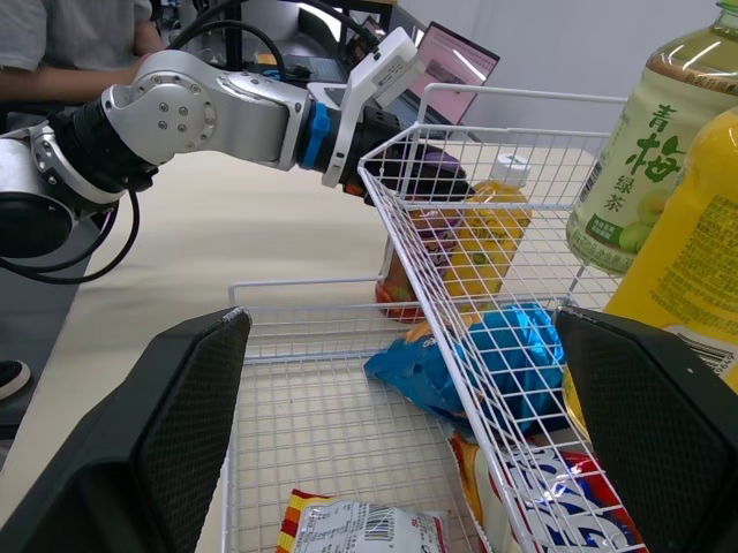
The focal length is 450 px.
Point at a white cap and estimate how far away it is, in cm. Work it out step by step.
Pixel: (511, 169)
Edge pixels: (495, 164), (529, 175)
Apparent size = sqrt((529 - 495)**2 + (175 - 164)**2) = 36 px
True size ~ 2.9 cm
Distance = focal length * true size / apparent size = 450 * 2.9 / 36 = 36.2 cm
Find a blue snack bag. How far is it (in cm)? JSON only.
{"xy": [516, 339], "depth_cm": 26.6}
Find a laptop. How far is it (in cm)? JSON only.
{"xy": [454, 60], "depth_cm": 110.6}
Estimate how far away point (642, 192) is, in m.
0.223
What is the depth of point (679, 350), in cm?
7.2
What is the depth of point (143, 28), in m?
1.105
